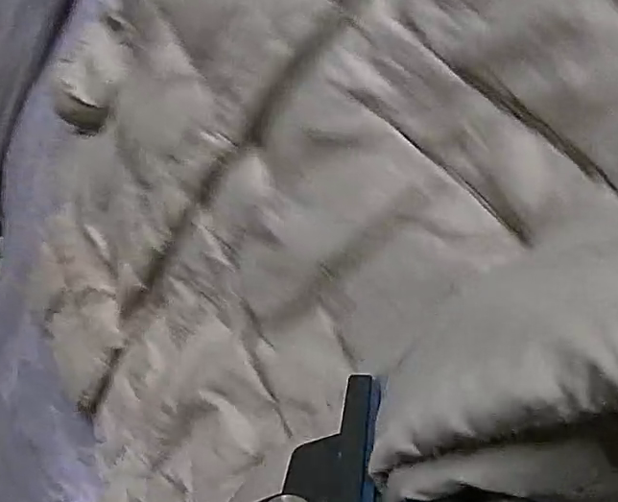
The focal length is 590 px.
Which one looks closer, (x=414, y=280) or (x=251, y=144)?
(x=414, y=280)

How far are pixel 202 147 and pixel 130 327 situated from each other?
153 mm

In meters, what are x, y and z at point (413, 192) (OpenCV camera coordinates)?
(0.039, -0.022, 0.222)

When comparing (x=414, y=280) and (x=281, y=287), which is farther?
(x=281, y=287)

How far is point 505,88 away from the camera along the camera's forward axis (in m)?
0.200

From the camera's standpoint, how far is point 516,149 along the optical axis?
0.193 m

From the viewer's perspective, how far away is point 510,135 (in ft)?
0.639

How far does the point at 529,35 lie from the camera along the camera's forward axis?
0.193 m

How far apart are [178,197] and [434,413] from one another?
1.049 feet

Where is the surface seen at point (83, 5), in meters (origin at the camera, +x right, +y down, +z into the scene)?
(-0.311, -0.323, 0.706)

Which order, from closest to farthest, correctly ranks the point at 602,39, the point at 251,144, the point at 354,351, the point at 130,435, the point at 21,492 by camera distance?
the point at 602,39 < the point at 354,351 < the point at 251,144 < the point at 130,435 < the point at 21,492

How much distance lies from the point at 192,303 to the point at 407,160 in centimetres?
18.0

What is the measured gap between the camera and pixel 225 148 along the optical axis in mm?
342

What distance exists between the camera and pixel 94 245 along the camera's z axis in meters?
0.506

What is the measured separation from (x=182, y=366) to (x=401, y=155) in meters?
0.193

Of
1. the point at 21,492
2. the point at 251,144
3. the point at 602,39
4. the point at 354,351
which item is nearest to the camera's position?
the point at 602,39

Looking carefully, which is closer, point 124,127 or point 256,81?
point 256,81

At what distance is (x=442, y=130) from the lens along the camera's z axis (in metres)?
0.217

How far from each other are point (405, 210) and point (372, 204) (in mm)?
19

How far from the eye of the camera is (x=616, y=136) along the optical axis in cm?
17.4

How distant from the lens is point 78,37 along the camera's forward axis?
27.27 inches

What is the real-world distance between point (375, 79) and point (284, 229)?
0.084m

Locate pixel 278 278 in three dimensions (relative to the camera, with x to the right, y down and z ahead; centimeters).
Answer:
(-1.5, 1.3, 28.5)
